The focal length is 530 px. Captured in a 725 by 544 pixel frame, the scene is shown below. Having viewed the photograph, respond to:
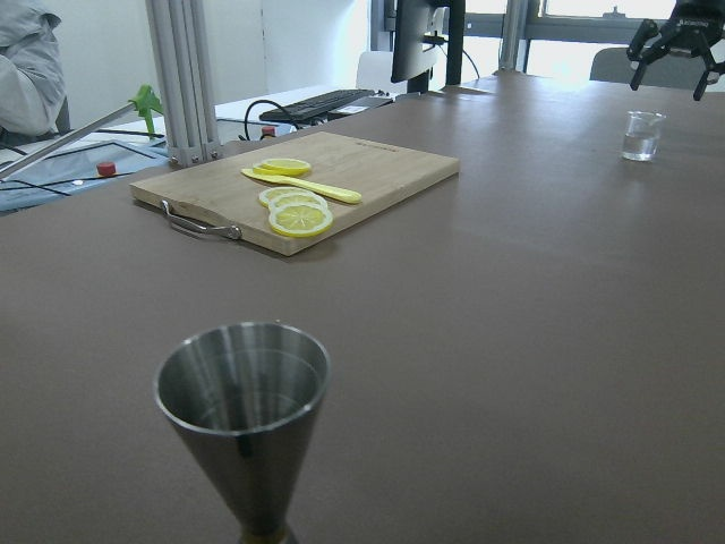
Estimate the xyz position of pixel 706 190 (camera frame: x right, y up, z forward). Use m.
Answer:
(0.417, 0.102, 0.637)

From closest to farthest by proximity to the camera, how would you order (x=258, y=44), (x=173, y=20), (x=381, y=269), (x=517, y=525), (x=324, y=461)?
(x=517, y=525), (x=324, y=461), (x=381, y=269), (x=173, y=20), (x=258, y=44)

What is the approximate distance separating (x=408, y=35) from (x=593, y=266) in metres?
0.901

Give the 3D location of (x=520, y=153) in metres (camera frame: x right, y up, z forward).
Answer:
(0.232, 0.179, 0.778)

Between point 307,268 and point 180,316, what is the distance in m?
0.114

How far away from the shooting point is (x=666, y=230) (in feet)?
1.737

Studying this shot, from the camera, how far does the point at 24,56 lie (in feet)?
3.701

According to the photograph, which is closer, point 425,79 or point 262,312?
point 262,312

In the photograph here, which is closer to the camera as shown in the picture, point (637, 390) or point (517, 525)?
point (517, 525)

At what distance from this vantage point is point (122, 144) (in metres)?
1.048

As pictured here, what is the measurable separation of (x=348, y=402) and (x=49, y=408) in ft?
0.550

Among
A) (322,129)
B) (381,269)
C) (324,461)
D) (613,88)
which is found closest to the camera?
(324,461)

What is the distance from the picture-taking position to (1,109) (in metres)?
1.072

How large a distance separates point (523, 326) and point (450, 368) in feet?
0.252

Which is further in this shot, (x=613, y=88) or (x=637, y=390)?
(x=613, y=88)

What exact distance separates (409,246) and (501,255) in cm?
8.3

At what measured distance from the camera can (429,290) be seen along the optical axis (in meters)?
0.415

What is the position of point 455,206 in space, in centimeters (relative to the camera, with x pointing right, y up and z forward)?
(10.2, 7.5, 58.0)

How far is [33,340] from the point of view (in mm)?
351

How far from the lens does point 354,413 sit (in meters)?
0.294

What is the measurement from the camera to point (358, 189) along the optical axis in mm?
573

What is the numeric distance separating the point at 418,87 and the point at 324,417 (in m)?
1.513

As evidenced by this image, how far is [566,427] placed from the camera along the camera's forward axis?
286mm
